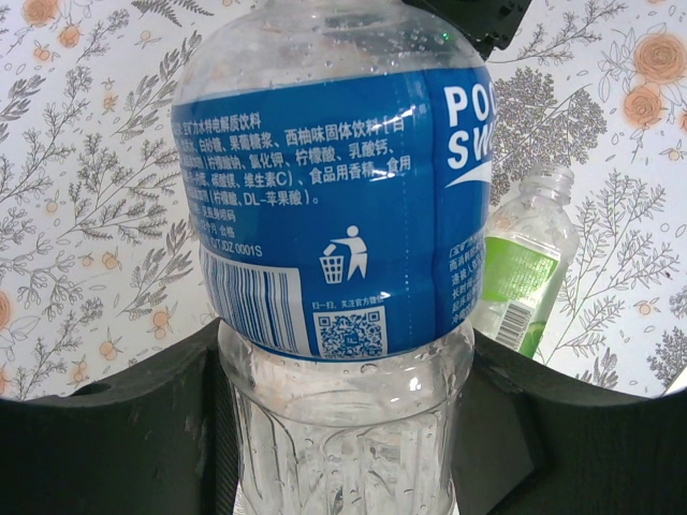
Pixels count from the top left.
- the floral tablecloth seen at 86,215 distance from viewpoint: 33.4 centimeters
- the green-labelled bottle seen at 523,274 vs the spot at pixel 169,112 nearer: the green-labelled bottle seen at 523,274
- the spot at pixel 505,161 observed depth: 31.8 centimeters
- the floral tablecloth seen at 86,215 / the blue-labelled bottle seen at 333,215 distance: 33.7 centimeters
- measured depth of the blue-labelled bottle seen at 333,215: 6.6 centimeters
